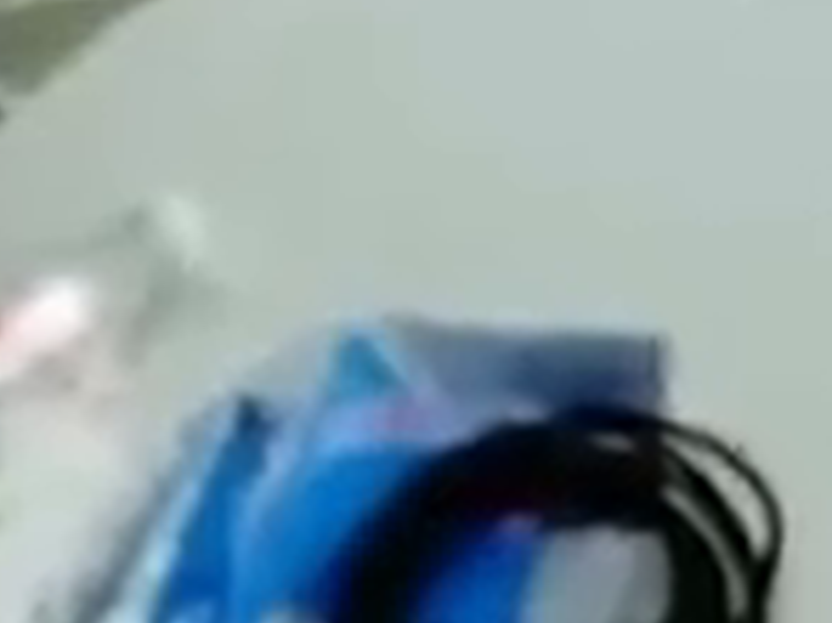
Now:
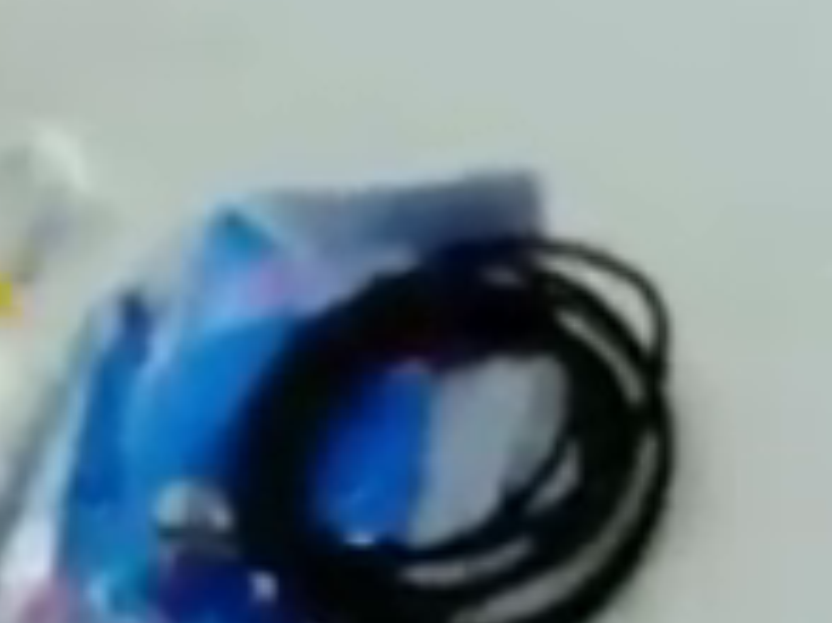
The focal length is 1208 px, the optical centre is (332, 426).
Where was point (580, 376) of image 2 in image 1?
[685, 561]
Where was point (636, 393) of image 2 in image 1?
[741, 596]
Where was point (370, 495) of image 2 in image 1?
out of view
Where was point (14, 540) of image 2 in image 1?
out of view
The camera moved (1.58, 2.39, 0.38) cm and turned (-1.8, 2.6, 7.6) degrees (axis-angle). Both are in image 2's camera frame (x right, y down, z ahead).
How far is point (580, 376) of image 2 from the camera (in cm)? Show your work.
In image 1: (685, 561)
Lens distortion: too large to triangulate
Depth ≈ 27.1 cm
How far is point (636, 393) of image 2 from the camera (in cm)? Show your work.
In image 1: (741, 596)
Lens distortion: too large to triangulate
Depth ≈ 26.1 cm
